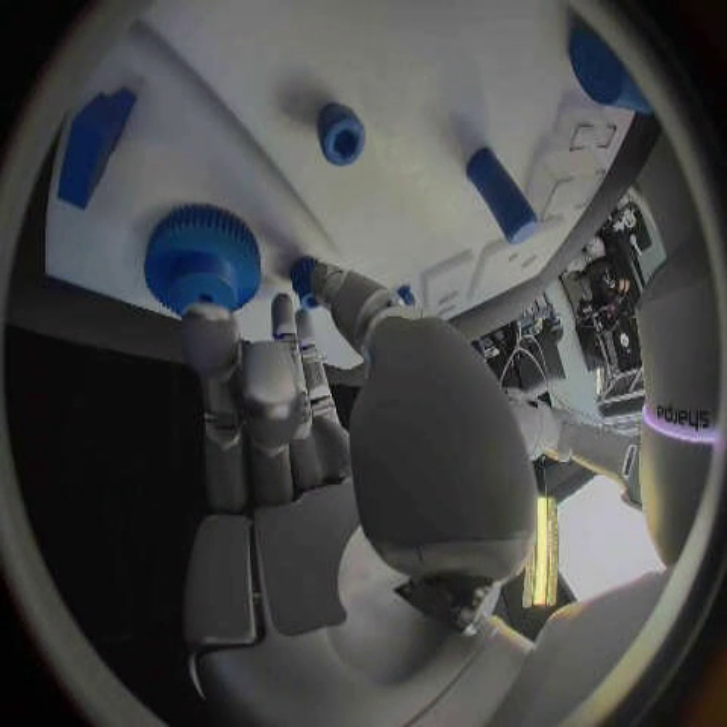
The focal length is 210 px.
When you look at this picture and think about how far things are from the camera, which would you say is nearer, the point at (238, 188) or the point at (417, 229)?
point at (238, 188)
When you look at this picture and think about how far things are from the camera, which would you say is nearer, the blue gear at (202, 258) or the point at (427, 226)?
blue gear at (202, 258)
Compared to the point at (274, 206), how much farther from the lens is the point at (346, 374) (cm)? Leave out the unit.
35.7
Need depth of the point at (347, 179) from the camera. I need it in cm. Leave out the unit.
7.5
Is the point at (421, 270) more than 42 centimeters from where the picture was taken? Write 1 for yes and 0 for no.
0
Roughly how far is the point at (427, 226) from the blue gear at (202, 258) in the actual scene (cm)? Leave out the unit.
12.7
Next, the distance between the point at (417, 229) and the point at (347, 179). I need it in cm. Leave out the unit.
6.1
